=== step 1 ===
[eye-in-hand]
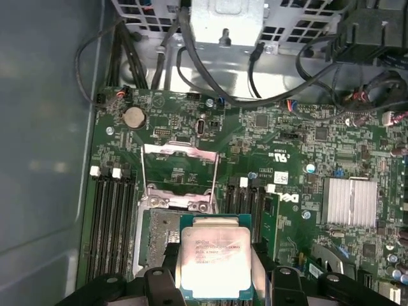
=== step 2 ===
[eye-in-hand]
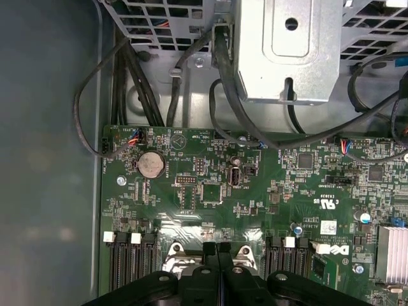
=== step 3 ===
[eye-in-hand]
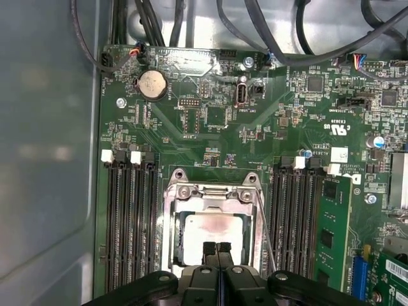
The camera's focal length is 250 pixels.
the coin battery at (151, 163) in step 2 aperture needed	2.2cm.
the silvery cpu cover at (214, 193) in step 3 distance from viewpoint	18.8cm.
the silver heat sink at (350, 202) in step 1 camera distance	22.6cm.
